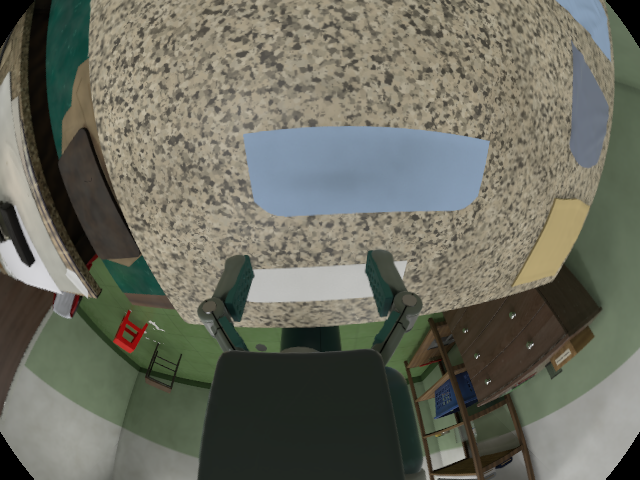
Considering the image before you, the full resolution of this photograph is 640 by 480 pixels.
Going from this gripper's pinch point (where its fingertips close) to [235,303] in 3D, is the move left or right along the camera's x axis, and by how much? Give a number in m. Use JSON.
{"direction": "left", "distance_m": 0.031}

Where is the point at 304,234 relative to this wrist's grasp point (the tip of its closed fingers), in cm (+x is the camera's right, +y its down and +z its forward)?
(-1.1, -2.0, 12.8)

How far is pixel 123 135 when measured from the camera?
0.16m

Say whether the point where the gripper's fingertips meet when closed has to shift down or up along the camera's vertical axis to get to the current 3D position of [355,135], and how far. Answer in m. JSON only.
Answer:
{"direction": "up", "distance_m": 0.109}

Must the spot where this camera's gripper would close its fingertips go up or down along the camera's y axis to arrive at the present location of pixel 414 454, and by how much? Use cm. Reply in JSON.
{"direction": "down", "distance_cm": 3.5}

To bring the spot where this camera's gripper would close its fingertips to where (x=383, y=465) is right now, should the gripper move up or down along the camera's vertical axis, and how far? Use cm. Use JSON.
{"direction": "down", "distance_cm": 1.8}

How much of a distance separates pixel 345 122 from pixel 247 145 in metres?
0.09

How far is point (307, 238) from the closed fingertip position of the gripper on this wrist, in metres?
0.13

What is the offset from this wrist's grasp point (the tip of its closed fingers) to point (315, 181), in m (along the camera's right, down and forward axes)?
(0.002, -0.071, 0.093)

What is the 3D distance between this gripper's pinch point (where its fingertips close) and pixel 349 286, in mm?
190

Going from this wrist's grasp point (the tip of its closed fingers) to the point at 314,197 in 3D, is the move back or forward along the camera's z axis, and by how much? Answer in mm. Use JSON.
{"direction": "forward", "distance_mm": 103}

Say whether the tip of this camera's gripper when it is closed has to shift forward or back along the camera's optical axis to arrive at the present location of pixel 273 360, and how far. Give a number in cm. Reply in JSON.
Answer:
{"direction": "back", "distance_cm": 8.4}

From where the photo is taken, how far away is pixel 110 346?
2024mm

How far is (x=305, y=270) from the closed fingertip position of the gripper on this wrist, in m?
0.16

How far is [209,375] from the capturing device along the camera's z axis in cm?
235.8

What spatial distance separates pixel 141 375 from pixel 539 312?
4757mm

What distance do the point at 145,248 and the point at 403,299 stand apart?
323 mm

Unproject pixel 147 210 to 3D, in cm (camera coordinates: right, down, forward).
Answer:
(-21.1, -3.6, 21.7)

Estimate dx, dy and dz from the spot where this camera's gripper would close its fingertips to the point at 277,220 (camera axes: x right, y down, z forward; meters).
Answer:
(-0.039, -0.035, 0.117)

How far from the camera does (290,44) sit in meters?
0.14
